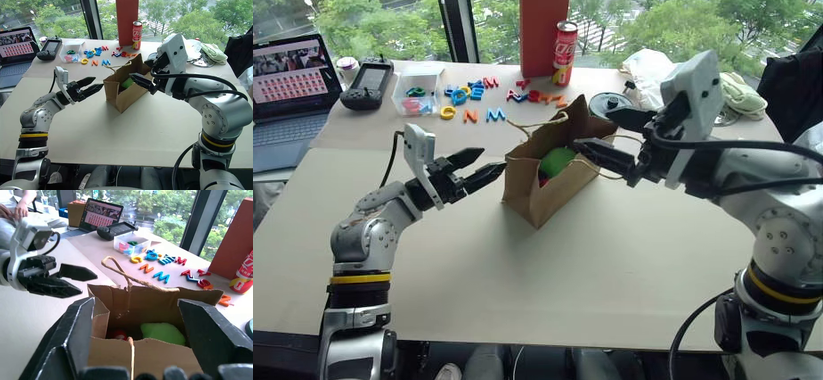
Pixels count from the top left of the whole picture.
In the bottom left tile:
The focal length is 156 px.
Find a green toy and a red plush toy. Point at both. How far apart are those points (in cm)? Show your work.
Green toy: pixel (162, 332), depth ≈ 28.2 cm
Red plush toy: pixel (118, 335), depth ≈ 30.1 cm
Gap across the image ≈ 8.2 cm
Depth gap = 30.1 − 28.2 = 1.9 cm
Distance = √(gap across the image² + depth gap²) = √(8.2² + 1.9²) = 8.4 cm
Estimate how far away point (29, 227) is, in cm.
22.4
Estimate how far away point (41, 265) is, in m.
0.25
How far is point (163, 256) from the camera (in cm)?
65.4
